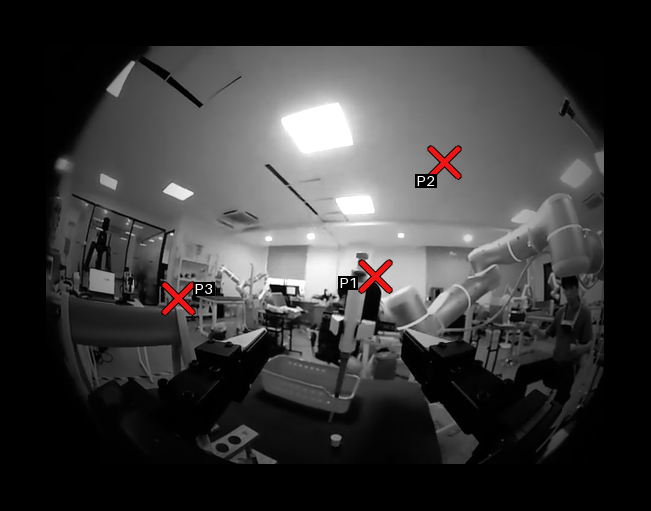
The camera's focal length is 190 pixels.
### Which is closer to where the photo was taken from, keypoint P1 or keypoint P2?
keypoint P2

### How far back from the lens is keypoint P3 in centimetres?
311

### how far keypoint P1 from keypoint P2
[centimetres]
392

